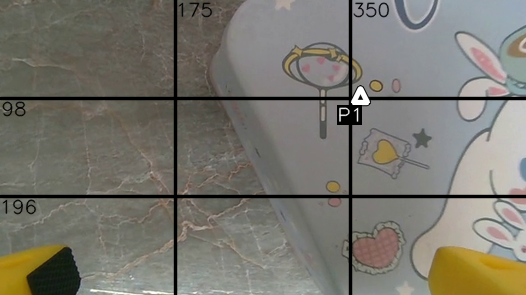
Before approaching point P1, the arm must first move 3 centimetres to the right and 4 centimetres up.
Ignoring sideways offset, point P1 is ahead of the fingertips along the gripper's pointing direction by 2 centimetres.
